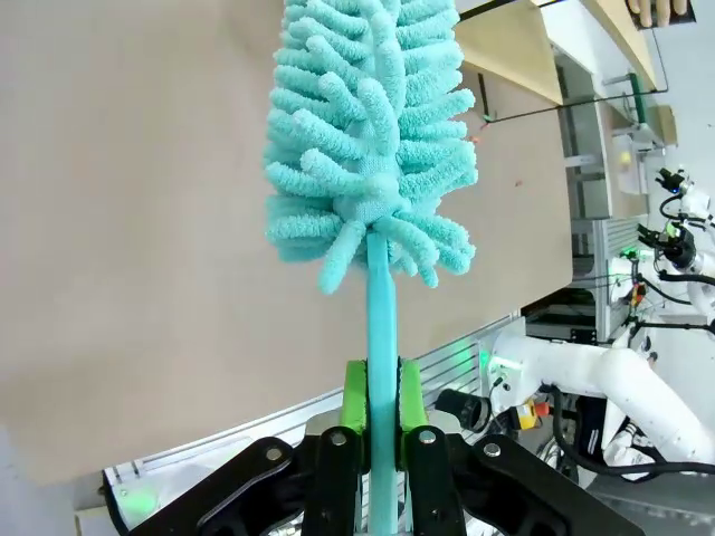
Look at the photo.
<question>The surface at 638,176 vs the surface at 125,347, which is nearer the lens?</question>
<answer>Between the surface at 125,347 and the surface at 638,176, the nearer to the camera turns out to be the surface at 125,347.</answer>
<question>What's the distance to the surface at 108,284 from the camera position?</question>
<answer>Seen from the camera, the surface at 108,284 lies at a depth of 34 centimeters.</answer>
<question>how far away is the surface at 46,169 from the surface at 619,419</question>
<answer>The 3D distance between the surface at 619,419 and the surface at 46,169 comes to 265 centimeters.</answer>
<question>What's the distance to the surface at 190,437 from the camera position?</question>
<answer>The surface at 190,437 sits 39 centimeters from the camera.</answer>
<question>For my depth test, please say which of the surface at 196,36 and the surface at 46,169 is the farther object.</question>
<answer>Measured from the camera, the farther of the surface at 196,36 and the surface at 46,169 is the surface at 196,36.</answer>
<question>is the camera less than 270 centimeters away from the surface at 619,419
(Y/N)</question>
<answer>Y</answer>
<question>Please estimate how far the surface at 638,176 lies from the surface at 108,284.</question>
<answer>The estimated distance from the surface at 108,284 to the surface at 638,176 is 259 centimeters.</answer>
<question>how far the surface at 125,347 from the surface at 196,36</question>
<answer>A straight line from the surface at 125,347 to the surface at 196,36 would be 34 centimeters long.</answer>
